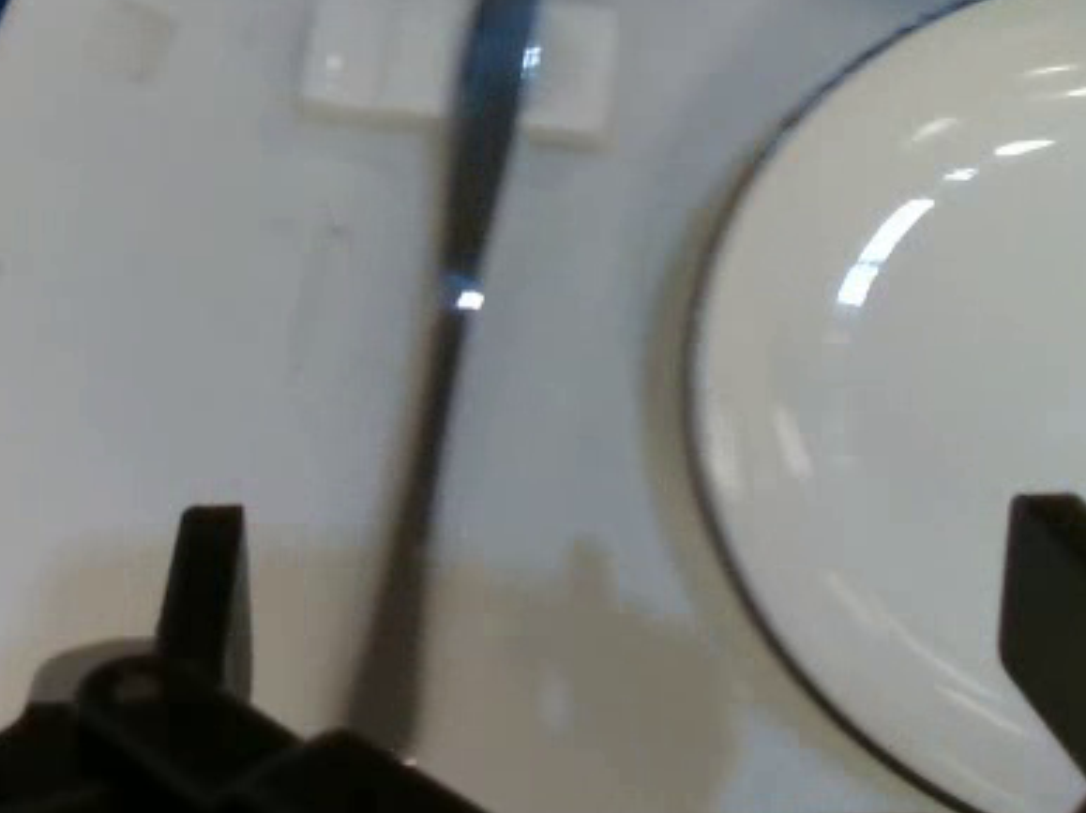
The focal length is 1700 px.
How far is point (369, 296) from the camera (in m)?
0.413
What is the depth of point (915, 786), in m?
0.350
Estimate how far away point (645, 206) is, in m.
0.402
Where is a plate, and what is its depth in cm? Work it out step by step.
Position in the image: (980, 398)
Edges: (945, 12), (945, 800)
Size in pixels = 800 − 12 = 788 px
Real size ≈ 16.4 cm
Distance = focal length × real size ÷ size in pixels = 1700 × 16.4 ÷ 788 = 35.4 cm
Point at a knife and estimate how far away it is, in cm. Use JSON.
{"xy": [474, 254], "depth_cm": 40.7}
